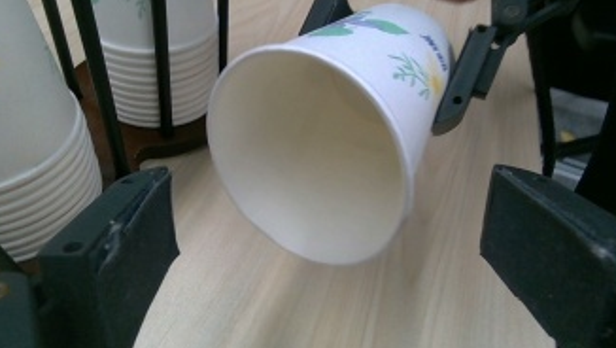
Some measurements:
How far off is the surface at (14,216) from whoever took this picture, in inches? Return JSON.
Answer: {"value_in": 5.9}
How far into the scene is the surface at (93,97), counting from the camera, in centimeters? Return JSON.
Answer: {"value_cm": 24.3}
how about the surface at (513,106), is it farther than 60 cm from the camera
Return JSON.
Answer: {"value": false}
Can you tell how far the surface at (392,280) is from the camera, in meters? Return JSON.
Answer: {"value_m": 0.209}
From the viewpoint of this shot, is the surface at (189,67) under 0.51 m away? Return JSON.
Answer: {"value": true}
